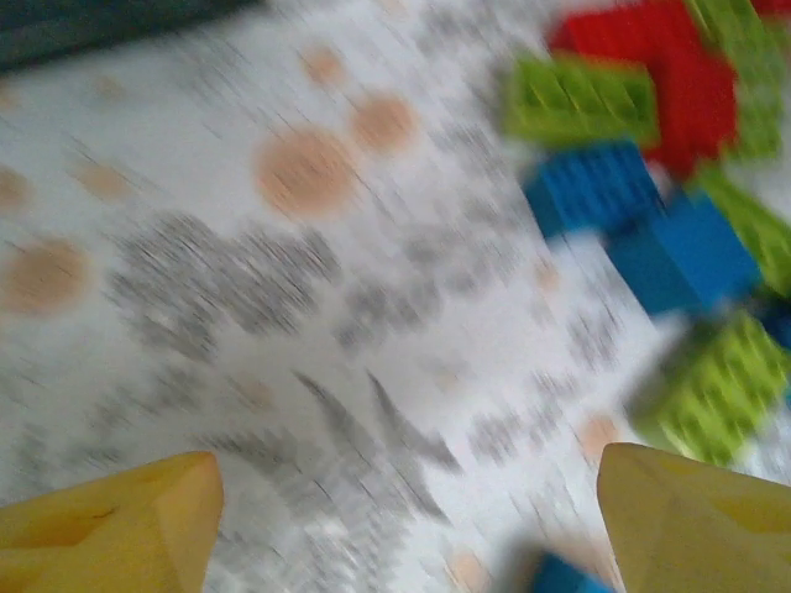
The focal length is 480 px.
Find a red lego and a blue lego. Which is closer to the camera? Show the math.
Red lego: pixel (638, 31), depth ~ 22.2 cm
Blue lego: pixel (685, 262), depth ~ 18.3 cm
Depths: 18.3 < 22.2
Closer: blue lego
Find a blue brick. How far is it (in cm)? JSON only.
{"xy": [559, 568], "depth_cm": 17.5}
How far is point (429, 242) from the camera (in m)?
0.20
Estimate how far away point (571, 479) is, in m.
0.19
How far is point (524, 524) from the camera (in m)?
0.18
